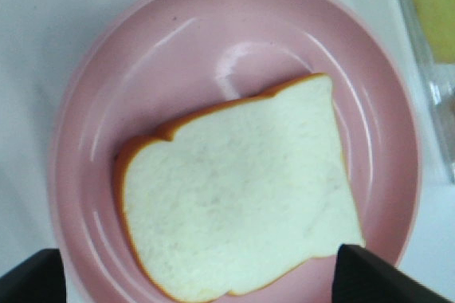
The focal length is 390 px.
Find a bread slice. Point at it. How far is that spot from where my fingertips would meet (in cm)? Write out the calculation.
Where the fingertips would meet: at (198, 274), depth ≈ 12.1 cm
Bread slice: at (234, 195), depth ≈ 20.1 cm
Ahead = object depth - fingertip depth = 20.1 - 12.1 = 8.0 cm
Right of the fingertips ≈ 1.9 cm
Down from the fingertips ≈ -1.9 cm
Total distance = √(ahead² + right² + down²) = √(8.0² + 1.9² + (-1.9)²) = 8.4 cm
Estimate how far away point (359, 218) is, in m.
0.238
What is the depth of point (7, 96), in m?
0.185
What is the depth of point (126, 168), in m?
0.187
